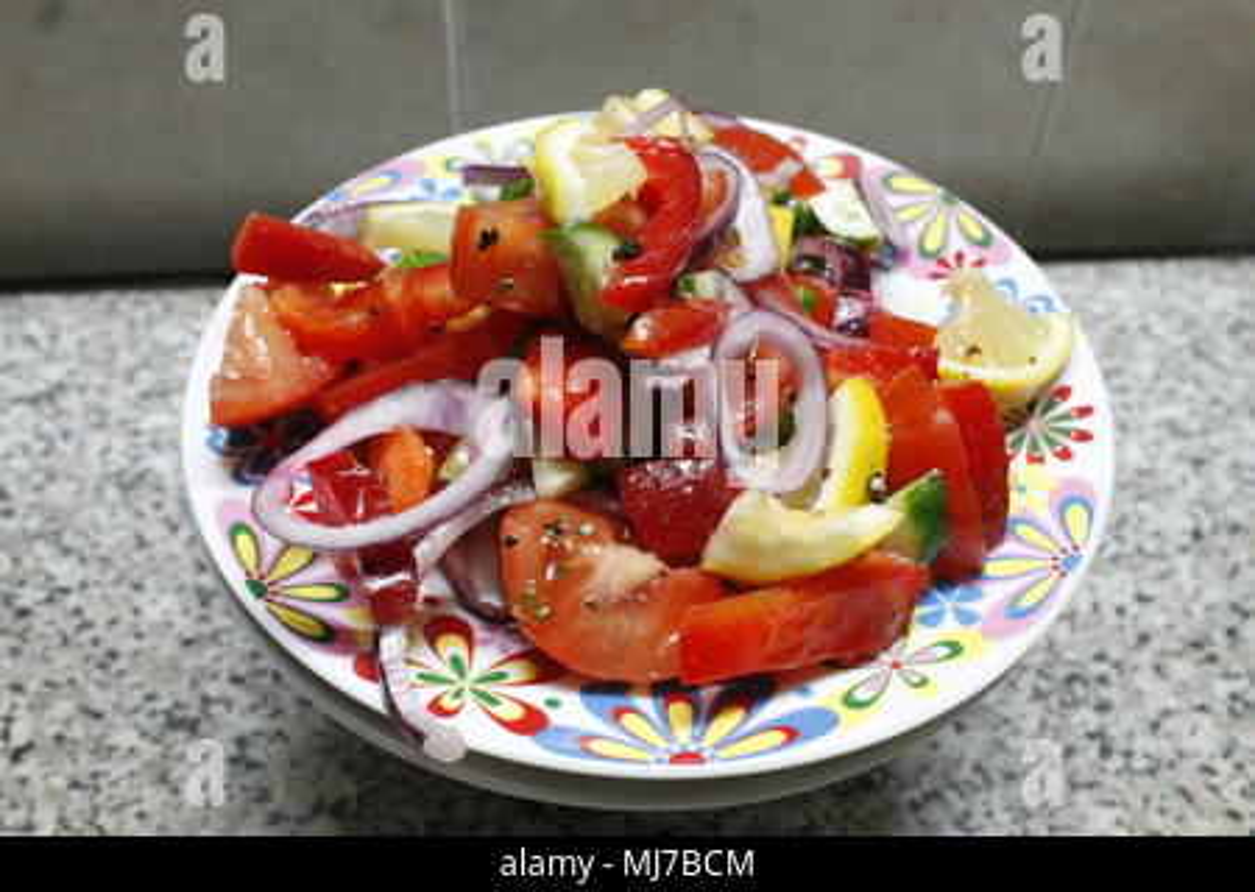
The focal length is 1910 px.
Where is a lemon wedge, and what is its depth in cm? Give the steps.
Location: (790, 539)
Edges: (704, 553), (899, 522)
Apparent span = √((899 - 704)² + (553 - 522)²) = 197 px
Actual span ≈ 4.6 cm
Distance = focal length × actual span / apparent span = 1910 × 4.6 / 197 = 44.6 cm
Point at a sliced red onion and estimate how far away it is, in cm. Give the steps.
Location: (383, 419)
Edges: (260, 522), (508, 411)
Apparent span = √((508 - 260)² + (522 - 411)²) = 272 px
Actual span ≈ 6.8 cm
Distance = focal length × actual span / apparent span = 1910 × 6.8 / 272 = 47.8 cm
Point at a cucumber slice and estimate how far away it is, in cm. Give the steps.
Location: (589, 274)
Edges: (573, 224), (612, 338)
Apparent span = √((612 - 573)² + (338 - 224)²) = 120 px
Actual span ≈ 2.9 cm
Distance = focal length × actual span / apparent span = 1910 × 2.9 / 120 = 46.2 cm
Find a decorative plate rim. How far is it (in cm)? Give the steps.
Location: (651, 698)
Edges: (207, 547), (1103, 531)
Apparent span = √((1103 - 207)² + (547 - 531)²) = 896 px
Actual span ≈ 21.3 cm
Distance = focal length × actual span / apparent span = 1910 × 21.3 / 896 = 45.4 cm
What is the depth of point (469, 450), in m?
0.480
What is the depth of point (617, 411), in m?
0.471
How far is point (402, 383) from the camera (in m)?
0.496
